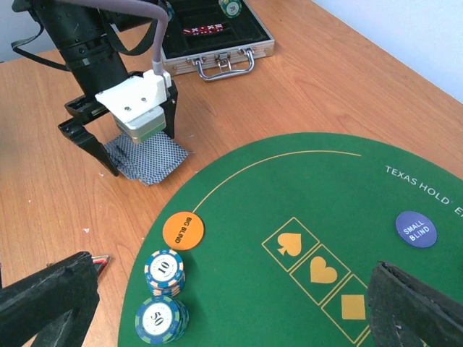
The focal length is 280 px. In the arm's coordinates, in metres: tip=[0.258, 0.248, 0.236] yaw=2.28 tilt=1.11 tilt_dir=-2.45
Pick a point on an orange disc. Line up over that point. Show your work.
Orange disc: at (184, 228)
Where the gripper would land: (229, 337)
Error right in the picture ≈ -0.056 m
Error up in the picture ≈ 0.114 m
Picture right, in the arm's axes = (cos(yaw), sin(yaw)) = (cos(2.28), sin(2.28)) = (-0.651, 0.759)
Picture up, in the arm's axes = (-sin(yaw), cos(yaw)) = (-0.759, -0.651)
Move = error right × picture right + error up × picture up = -0.056 × (-0.651, 0.759) + 0.114 × (-0.759, -0.651) = (-0.050, -0.117) m
Target = tip + move = (0.258, 0.248) + (-0.050, -0.117) = (0.208, 0.131) m
Distance to move = √((-0.050)² + (-0.117)²) = 0.127 m
Lined up already (within 0.02 m)? 0.127 ≥ 0.02, so no
